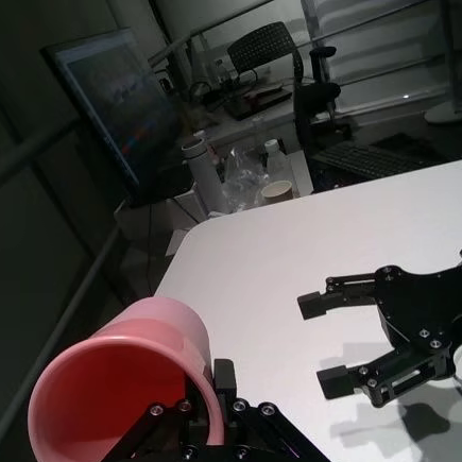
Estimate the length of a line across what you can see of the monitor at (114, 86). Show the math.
True size ≈ 39.7 cm
Edge pixels: (85, 39), (164, 165)
Size in pixels = √((164 − 85)² + (165 − 39)²) = 149 px
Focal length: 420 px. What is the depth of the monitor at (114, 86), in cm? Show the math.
Depth = focal length × true size ÷ size in pixels = 420 × 39.7 ÷ 149 = 111.9 cm
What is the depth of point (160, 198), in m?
1.205
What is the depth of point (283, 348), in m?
0.445
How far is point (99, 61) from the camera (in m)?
1.078
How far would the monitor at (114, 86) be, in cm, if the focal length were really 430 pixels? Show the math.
Depth = focal length × true size ÷ size in pixels = 430 × 39.7 ÷ 149 = 114.6 cm
